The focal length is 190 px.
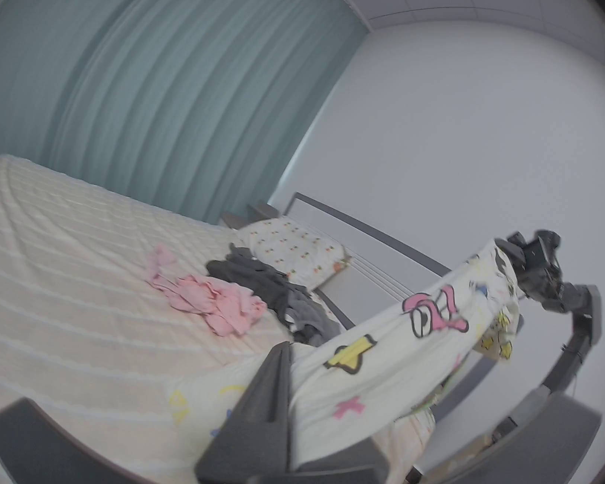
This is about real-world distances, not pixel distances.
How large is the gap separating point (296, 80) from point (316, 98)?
0.259 meters

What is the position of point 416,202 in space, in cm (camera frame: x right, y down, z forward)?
(52.4, -17.9, 80.9)

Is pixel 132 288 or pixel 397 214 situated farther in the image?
pixel 397 214

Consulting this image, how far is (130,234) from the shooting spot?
56.8 cm

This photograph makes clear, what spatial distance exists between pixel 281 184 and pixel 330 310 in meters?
1.199

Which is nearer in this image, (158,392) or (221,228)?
(158,392)

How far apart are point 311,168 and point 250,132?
0.568m

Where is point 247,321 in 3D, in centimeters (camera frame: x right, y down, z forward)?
(-14.0, 20.6, 46.4)

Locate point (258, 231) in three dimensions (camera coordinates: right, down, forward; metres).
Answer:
(-0.274, -0.067, 1.175)

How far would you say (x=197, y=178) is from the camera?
1.265 m

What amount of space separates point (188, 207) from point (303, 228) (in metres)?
0.907

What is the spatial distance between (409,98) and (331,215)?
91.8cm

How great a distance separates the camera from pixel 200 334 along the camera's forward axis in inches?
15.57

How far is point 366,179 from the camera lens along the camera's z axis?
1.057 meters

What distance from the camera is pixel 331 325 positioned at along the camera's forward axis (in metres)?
0.651

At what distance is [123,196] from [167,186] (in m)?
0.380

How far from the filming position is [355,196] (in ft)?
3.539

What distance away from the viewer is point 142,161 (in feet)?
3.189

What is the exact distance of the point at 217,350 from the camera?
381mm

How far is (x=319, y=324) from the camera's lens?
0.575 m

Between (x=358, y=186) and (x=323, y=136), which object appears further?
(x=323, y=136)

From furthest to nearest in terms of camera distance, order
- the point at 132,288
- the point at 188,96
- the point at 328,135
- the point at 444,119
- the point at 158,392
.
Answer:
the point at 328,135 → the point at 188,96 → the point at 444,119 → the point at 132,288 → the point at 158,392

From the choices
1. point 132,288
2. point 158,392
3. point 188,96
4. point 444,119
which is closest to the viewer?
point 158,392
